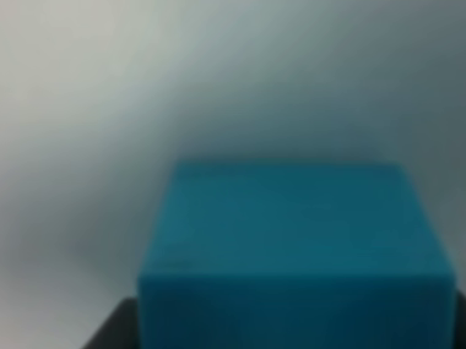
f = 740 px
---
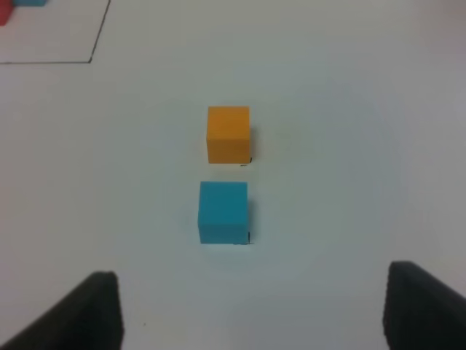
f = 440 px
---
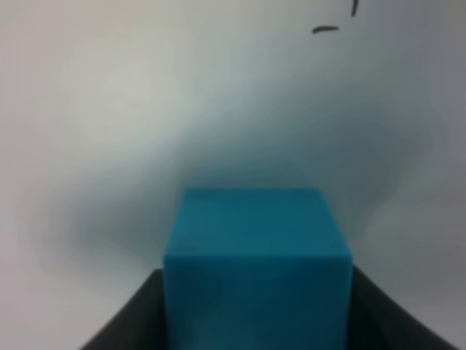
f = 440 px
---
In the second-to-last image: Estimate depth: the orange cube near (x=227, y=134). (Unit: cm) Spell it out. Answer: forty-one centimetres
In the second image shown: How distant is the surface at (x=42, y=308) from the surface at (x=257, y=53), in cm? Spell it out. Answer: thirty-six centimetres
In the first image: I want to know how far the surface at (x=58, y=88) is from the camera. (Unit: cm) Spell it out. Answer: thirteen centimetres
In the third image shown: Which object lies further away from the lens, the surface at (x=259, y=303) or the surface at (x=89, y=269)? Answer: the surface at (x=89, y=269)
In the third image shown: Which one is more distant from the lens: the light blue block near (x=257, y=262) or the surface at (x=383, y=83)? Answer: the surface at (x=383, y=83)
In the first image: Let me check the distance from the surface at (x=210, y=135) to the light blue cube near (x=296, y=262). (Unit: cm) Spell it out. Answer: four centimetres
